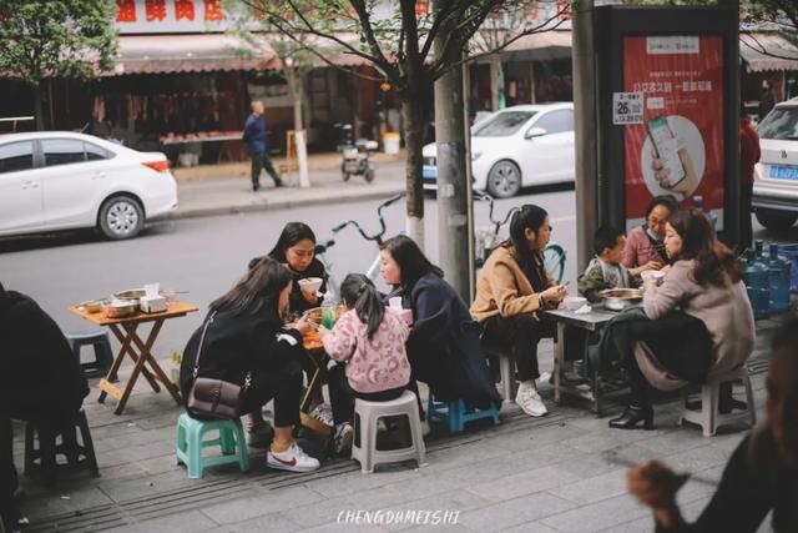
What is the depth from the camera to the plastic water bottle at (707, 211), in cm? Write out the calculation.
Edges: (693, 195), (718, 224)
Actual size parallel to the image plane ≈ 32.6 cm
Size in pixels = √((718 - 693)² + (224 - 195)²) = 38 px
Focal length ≈ 1100 px
Depth = focal length × actual size / size in pixels = 1100 × 32.6 / 38 = 943.7 cm
